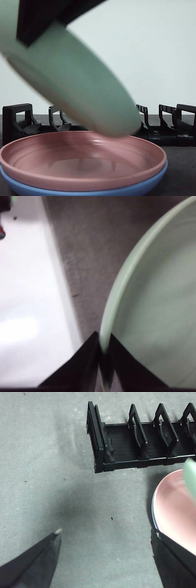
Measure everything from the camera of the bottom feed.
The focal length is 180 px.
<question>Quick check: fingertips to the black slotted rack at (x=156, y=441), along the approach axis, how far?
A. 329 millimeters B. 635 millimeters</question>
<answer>A</answer>
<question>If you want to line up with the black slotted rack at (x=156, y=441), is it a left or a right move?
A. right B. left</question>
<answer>A</answer>
